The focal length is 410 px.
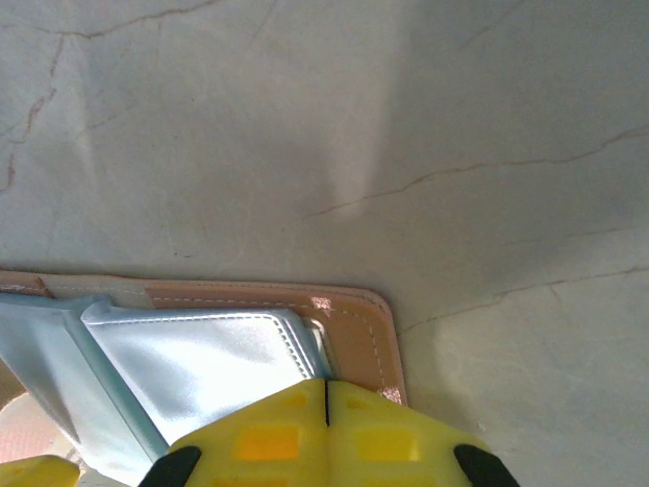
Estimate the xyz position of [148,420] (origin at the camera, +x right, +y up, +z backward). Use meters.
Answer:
(-0.054, -0.054, -0.123)

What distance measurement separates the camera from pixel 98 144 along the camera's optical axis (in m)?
0.084

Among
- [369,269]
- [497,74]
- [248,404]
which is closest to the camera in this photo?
[497,74]

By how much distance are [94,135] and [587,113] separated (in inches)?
3.37

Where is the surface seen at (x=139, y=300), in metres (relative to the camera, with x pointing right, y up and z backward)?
(-0.046, -0.014, -0.100)

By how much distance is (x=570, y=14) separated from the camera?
46mm

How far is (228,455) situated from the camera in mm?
62

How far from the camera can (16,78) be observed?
0.271ft

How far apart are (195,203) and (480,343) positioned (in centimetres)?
6.1

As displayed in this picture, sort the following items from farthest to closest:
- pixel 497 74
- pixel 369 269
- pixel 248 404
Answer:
pixel 248 404 > pixel 369 269 > pixel 497 74

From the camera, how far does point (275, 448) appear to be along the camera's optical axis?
71 mm

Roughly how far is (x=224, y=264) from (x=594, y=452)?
81 mm

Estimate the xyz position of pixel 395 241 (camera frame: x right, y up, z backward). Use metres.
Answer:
(0.012, 0.000, -0.069)

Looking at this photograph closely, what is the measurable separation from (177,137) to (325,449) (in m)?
0.059

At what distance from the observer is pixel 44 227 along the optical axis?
10.7 cm

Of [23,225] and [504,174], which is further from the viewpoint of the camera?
[23,225]

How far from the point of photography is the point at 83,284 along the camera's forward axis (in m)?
0.108

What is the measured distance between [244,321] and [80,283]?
0.057 m

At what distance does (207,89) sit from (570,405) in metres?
0.084

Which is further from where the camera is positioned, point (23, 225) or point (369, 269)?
point (23, 225)

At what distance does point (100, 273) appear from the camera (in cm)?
10.8

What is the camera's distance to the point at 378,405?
7.7 centimetres

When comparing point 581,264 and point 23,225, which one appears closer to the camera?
point 581,264
